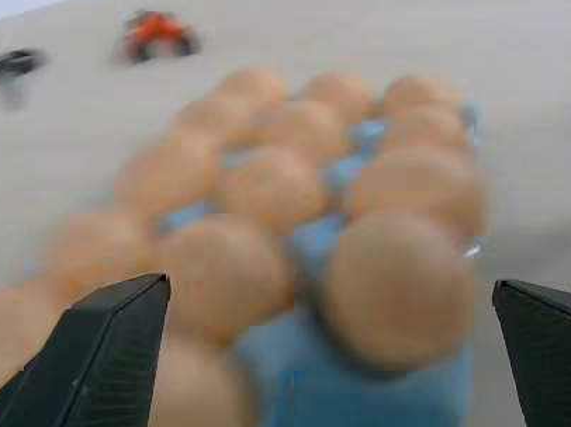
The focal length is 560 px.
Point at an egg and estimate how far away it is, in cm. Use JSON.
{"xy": [395, 290], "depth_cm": 13.4}
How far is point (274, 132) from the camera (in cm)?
23.7
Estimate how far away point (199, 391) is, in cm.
12.4
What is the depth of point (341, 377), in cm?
13.4
